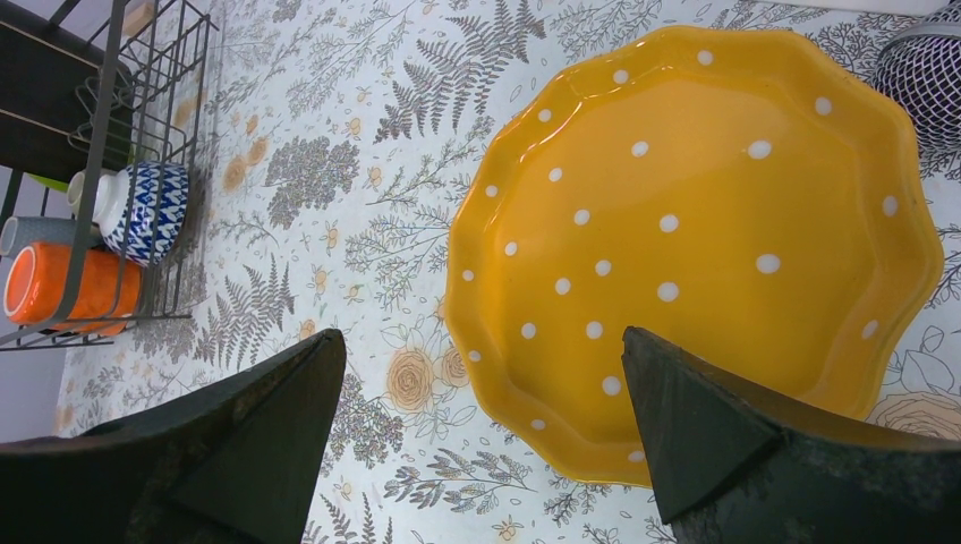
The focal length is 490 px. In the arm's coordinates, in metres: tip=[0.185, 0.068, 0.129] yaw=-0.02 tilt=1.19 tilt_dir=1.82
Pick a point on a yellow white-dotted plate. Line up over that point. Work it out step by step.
Yellow white-dotted plate: pixel (695, 209)
Spot straight below the gripper: (586, 355)
Gap right in the picture ≈ 0.051 m
Gap up in the picture ≈ 0.058 m
Picture right, in the arm's axes = (cos(yaw), sin(yaw)) = (cos(-0.02), sin(-0.02)) = (1.000, -0.020)
Picture up, in the arm's axes = (-sin(yaw), cos(yaw)) = (0.020, 1.000)
Move = gap right · picture right + gap up · picture up = 0.051 · (1.000, -0.020) + 0.058 · (0.020, 1.000) = (0.052, 0.057) m
Goal = tip + move = (0.185, 0.068) + (0.052, 0.057) = (0.237, 0.125) m
Distance to move = √(0.052² + 0.057²) = 0.077 m
Lined up to begin with (within 0.02 m)? 0.077 ≥ 0.02, so no
